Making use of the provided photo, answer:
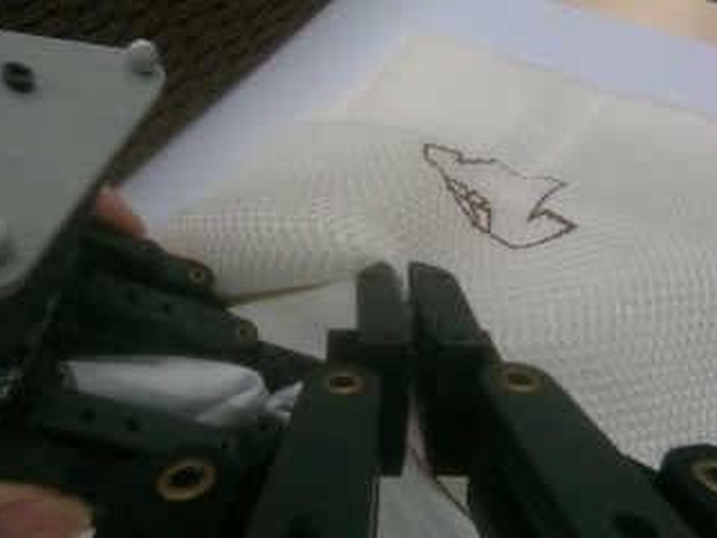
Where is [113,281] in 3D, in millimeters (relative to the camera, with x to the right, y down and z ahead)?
(-70, 4, 139)

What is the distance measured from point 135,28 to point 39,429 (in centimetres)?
21.7

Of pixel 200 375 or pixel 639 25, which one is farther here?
pixel 639 25

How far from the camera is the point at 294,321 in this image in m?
0.15

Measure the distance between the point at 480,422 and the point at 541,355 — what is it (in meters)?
0.09

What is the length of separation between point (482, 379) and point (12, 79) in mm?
89

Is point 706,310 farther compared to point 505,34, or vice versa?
point 505,34

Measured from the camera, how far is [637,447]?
0.485 ft

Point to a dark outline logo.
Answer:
[496,202]

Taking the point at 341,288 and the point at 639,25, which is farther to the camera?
the point at 639,25

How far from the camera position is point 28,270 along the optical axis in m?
0.07

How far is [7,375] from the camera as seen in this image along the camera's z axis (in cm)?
10.3

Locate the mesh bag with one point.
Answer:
[608, 249]

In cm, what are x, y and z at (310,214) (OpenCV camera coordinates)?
(-1.4, -1.6, 14.2)

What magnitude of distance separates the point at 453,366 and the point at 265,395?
0.08 m

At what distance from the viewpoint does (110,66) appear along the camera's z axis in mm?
92

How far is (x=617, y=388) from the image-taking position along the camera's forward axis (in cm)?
15.0

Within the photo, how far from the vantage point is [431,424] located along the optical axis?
0.08 m

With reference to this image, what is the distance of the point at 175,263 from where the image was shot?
14.9 cm
